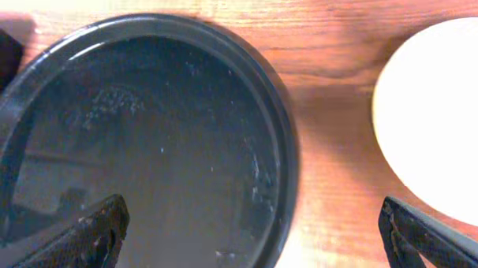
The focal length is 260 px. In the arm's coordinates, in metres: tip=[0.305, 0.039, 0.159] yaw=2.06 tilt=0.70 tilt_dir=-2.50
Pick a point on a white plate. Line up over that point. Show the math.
White plate: at (449, 118)
Going straight down, the gripper lands at: (272, 203)
Offset right in the picture: about 0.175 m
Offset up in the picture: about 0.081 m
Picture right, in the arm's axes = (cos(yaw), sin(yaw)) = (cos(2.06), sin(2.06)) = (-0.470, 0.883)
Picture up, in the arm's axes = (-sin(yaw), cos(yaw)) = (-0.883, -0.470)
Move = offset right * picture right + offset up * picture up = 0.175 * (-0.470, 0.883) + 0.081 * (-0.883, -0.470) = (-0.154, 0.116) m
Target = tip + move = (0.305, 0.039) + (-0.154, 0.116) = (0.151, 0.155) m
Length of the move = sqrt((-0.154)^2 + 0.116^2) = 0.193 m
Lined up to begin with (within 0.02 m)? 0.193 >= 0.02, so no
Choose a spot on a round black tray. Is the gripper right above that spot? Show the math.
Round black tray: at (157, 142)
Going straight down, the gripper lands at: (272, 203)
Offset right in the picture: about -0.124 m
Offset up in the picture: about 0.063 m
Picture right, in the arm's axes = (cos(yaw), sin(yaw)) = (cos(2.06), sin(2.06)) = (-0.470, 0.883)
Picture up, in the arm's axes = (-sin(yaw), cos(yaw)) = (-0.883, -0.470)
Move = offset right * picture right + offset up * picture up = -0.124 * (-0.470, 0.883) + 0.063 * (-0.883, -0.470) = (0.003, -0.139) m
Target = tip + move = (0.305, 0.039) + (0.003, -0.139) = (0.308, -0.100) m
Length of the move = sqrt(0.003^2 + (-0.139)^2) = 0.139 m
Lined up (within 0.02 m)? 0.139 >= 0.02, so no
